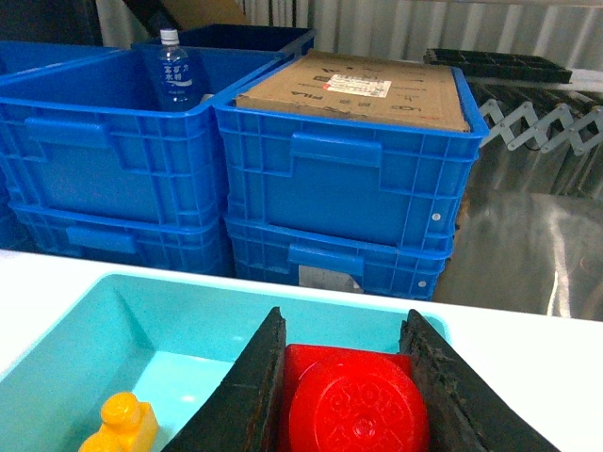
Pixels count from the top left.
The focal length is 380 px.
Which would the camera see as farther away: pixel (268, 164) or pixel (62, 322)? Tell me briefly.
Depth comparison of pixel (268, 164) and pixel (62, 322): the farther is pixel (268, 164).
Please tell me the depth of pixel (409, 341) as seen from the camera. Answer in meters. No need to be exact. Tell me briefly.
Seen from the camera, pixel (409, 341) lies at a depth of 0.09 meters.
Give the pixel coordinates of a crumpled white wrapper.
There isn't a crumpled white wrapper in this view.
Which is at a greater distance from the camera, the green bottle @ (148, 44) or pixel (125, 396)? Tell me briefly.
I can't tell, because I don't see any green bottle.
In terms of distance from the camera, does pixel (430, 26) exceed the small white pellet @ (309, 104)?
This image doesn't seem to have a small white pellet in it.
